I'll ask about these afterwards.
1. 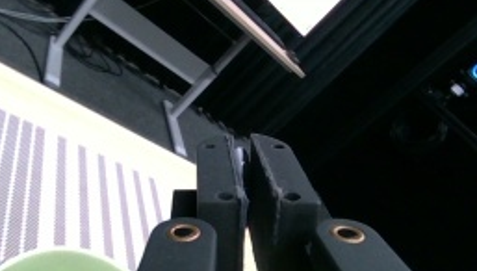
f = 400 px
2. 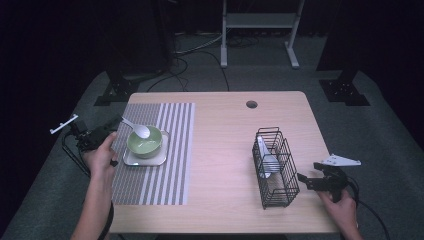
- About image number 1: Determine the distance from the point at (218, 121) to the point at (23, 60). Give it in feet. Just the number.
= 4.7
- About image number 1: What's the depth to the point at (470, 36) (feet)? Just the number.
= 5.4
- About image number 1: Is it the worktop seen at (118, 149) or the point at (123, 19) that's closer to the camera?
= worktop seen at (118, 149)
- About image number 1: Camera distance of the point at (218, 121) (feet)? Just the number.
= 9.3
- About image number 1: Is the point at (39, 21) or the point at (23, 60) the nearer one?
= point at (23, 60)
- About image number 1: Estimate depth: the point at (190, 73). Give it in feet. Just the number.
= 7.4
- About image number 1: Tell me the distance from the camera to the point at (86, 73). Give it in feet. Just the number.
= 6.5
